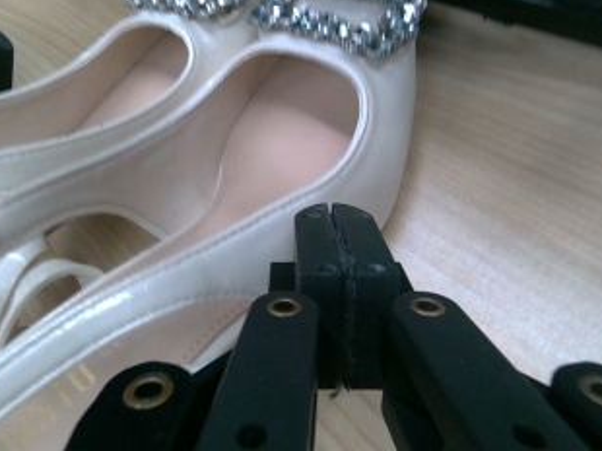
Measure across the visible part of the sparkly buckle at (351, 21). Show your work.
True size: about 6.3 cm
Opposite edges: (253, 21), (418, 21)
Size in pixels = 418 - 253 = 165 px
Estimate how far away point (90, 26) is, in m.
0.26
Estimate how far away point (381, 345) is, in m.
0.08
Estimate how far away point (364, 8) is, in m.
0.15
